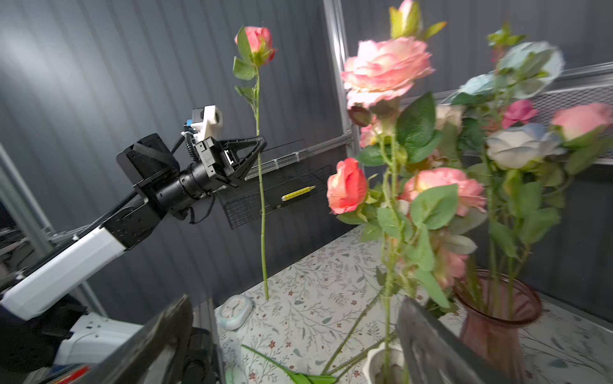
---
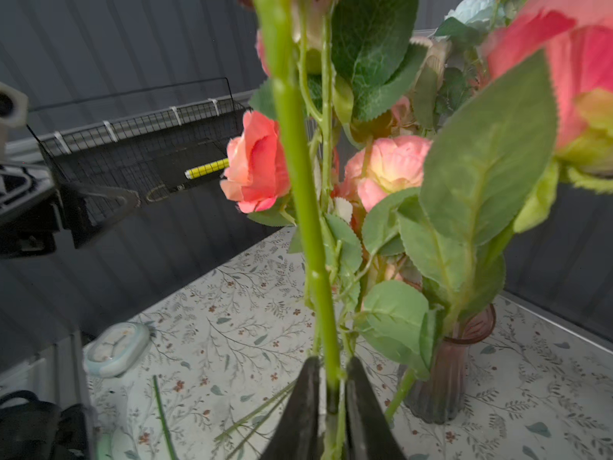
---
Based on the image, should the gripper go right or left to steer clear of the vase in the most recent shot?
left
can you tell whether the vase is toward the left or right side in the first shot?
right
